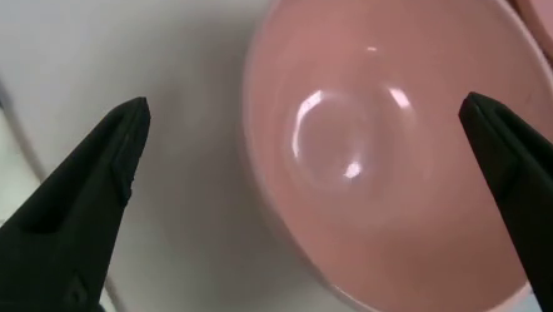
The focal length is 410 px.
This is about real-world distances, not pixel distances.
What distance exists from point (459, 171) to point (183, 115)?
0.145 metres

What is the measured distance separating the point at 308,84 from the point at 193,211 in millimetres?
89

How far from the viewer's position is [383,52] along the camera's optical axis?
8.65 inches

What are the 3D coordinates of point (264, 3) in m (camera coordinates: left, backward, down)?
(0.008, -0.241, -0.092)

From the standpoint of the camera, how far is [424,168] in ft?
0.726

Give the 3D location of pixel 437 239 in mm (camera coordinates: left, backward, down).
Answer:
(-76, -196, 40)

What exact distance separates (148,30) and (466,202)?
0.185 metres

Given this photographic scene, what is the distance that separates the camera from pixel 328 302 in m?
0.219

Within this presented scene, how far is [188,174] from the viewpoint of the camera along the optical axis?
208 mm

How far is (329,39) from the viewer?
8.24 inches

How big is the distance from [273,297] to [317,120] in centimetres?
9.7

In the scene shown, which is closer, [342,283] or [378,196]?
[342,283]

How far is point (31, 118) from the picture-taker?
0.189 meters

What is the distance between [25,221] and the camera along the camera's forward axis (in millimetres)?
82

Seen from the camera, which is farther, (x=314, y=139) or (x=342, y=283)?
(x=314, y=139)

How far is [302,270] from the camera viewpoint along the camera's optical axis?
0.717 ft

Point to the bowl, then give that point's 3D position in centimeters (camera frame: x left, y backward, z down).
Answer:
(405,154), at (-7.2, -22.9, -0.1)
